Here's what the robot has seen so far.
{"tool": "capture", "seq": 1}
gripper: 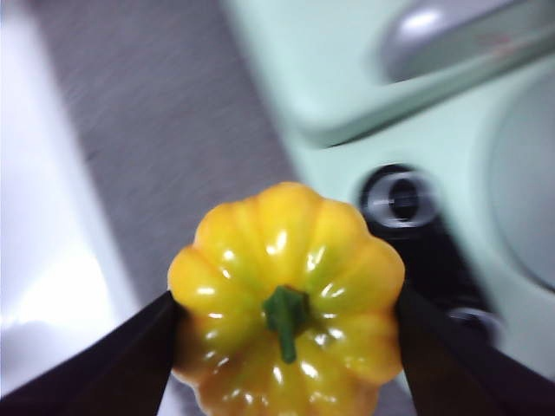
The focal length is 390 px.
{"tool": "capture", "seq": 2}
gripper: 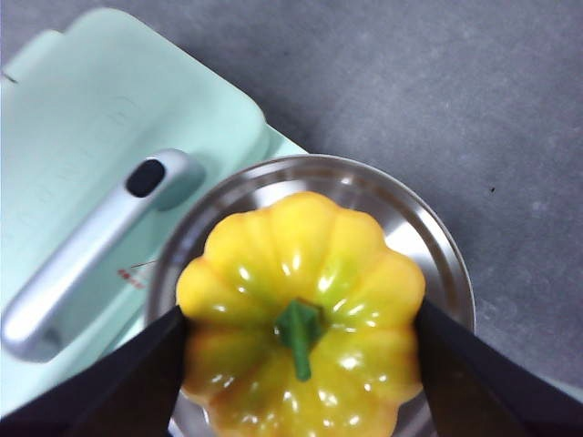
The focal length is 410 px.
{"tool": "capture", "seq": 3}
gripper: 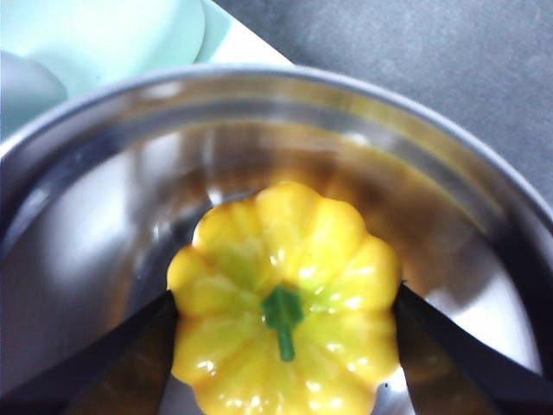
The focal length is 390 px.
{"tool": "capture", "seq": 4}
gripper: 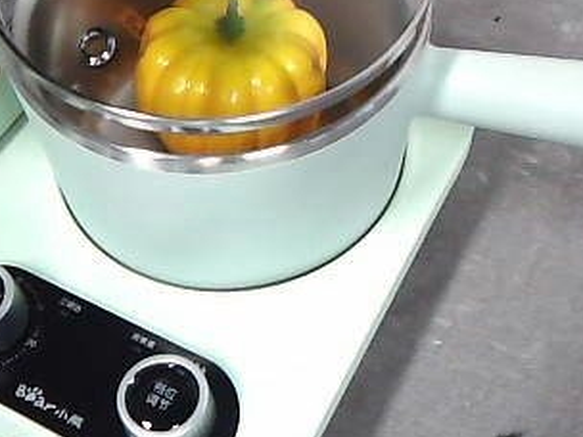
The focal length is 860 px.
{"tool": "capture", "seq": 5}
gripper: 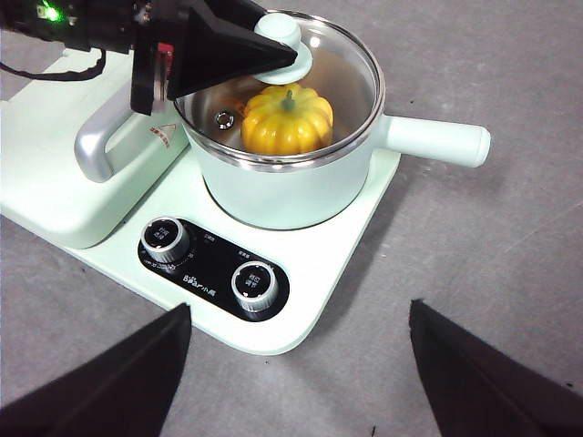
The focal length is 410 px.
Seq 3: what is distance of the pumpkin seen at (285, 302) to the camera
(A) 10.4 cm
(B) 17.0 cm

(A) 10.4 cm

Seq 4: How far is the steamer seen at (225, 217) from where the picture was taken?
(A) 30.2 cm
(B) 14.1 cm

(A) 30.2 cm

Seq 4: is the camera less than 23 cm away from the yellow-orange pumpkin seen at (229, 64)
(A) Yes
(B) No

(B) No

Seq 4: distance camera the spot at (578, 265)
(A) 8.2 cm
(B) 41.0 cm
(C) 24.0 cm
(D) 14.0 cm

(B) 41.0 cm

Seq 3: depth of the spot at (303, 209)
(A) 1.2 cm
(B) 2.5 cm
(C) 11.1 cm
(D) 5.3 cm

(C) 11.1 cm

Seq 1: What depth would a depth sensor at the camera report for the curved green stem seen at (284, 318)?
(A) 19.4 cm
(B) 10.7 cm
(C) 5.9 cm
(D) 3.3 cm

(B) 10.7 cm

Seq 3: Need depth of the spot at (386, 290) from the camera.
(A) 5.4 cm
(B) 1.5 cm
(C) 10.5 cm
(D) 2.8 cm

(C) 10.5 cm

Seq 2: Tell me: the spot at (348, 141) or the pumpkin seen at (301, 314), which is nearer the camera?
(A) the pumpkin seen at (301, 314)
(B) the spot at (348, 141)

(A) the pumpkin seen at (301, 314)

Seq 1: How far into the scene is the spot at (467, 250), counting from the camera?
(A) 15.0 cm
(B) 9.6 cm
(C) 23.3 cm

(C) 23.3 cm

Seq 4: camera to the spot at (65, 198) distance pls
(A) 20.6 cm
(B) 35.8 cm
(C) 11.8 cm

(B) 35.8 cm

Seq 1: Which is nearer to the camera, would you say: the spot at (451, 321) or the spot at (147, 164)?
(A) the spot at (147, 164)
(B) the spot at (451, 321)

(B) the spot at (451, 321)

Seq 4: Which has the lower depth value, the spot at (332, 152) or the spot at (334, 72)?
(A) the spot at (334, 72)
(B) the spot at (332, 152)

(B) the spot at (332, 152)

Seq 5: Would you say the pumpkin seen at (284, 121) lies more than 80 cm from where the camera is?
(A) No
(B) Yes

(A) No

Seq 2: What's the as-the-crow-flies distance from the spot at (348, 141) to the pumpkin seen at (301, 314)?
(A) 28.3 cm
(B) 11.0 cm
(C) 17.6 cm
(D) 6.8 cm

(A) 28.3 cm

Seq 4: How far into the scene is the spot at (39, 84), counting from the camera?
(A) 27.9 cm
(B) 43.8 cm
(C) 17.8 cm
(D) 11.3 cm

(A) 27.9 cm

